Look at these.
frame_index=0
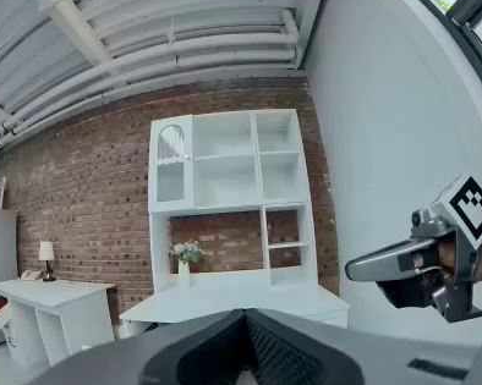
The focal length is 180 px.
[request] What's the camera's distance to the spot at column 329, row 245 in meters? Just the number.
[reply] 1.35
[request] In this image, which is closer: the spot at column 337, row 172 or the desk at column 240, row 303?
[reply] desk at column 240, row 303
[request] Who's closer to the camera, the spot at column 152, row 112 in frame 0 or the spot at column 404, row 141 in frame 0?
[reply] spot at column 404, row 141 in frame 0
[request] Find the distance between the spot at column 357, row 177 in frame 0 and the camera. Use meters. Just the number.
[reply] 1.11
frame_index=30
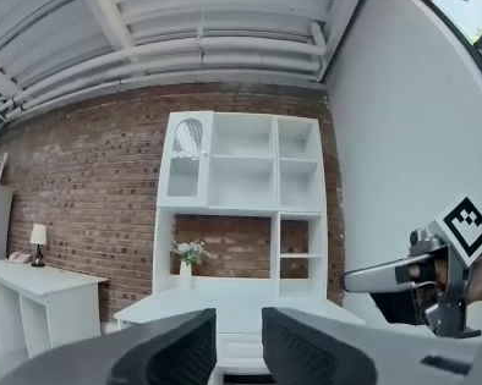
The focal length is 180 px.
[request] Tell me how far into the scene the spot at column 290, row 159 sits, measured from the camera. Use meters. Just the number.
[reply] 1.14
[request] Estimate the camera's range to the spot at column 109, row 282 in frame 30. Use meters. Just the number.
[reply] 1.17
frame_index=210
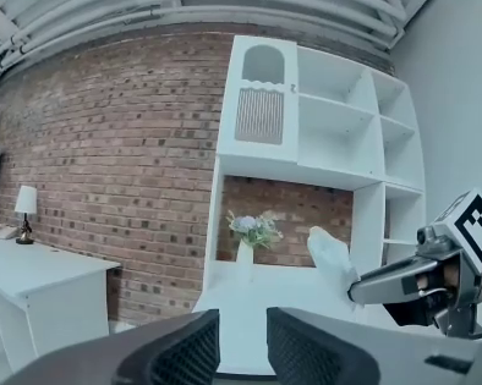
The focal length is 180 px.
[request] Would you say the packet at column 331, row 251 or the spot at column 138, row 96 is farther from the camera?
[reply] spot at column 138, row 96
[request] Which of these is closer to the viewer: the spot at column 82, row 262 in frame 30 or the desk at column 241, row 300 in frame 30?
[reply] desk at column 241, row 300 in frame 30
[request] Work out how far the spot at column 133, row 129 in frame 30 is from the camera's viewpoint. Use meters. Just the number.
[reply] 1.55
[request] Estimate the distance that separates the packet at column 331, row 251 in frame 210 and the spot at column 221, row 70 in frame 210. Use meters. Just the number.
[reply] 1.30
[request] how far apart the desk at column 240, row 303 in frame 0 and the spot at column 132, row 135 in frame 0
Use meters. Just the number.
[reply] 1.68
